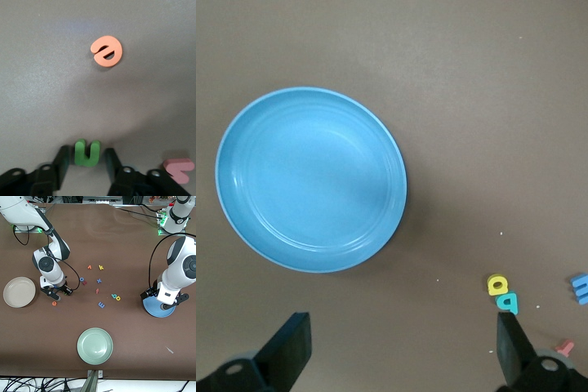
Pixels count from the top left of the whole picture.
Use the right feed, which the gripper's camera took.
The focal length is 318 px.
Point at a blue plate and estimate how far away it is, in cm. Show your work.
Location: (260, 229)
Edge pixels: (242, 110), (380, 248)
Span in pixels = √((380 - 242)² + (248 - 110)²) = 195 px
True span ≈ 19.6 cm
Depth = focal length · true span / span in pixels = 318 · 19.6 / 195 = 32.0 cm
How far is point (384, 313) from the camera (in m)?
0.396
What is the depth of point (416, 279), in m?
0.387
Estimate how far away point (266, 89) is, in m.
0.331
